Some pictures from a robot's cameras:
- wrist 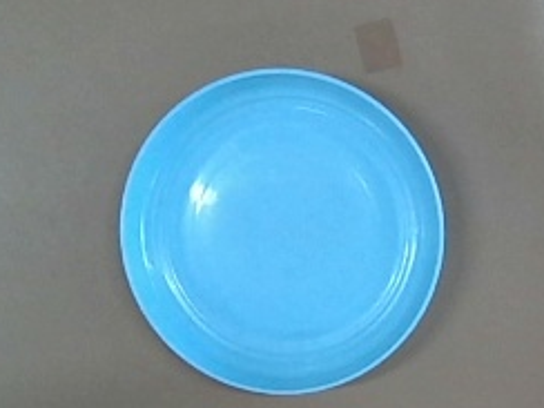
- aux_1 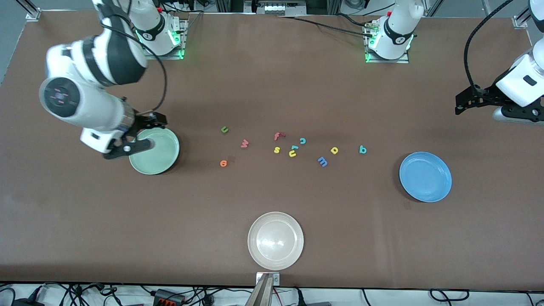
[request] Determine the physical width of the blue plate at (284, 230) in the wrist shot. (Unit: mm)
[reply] 199 mm
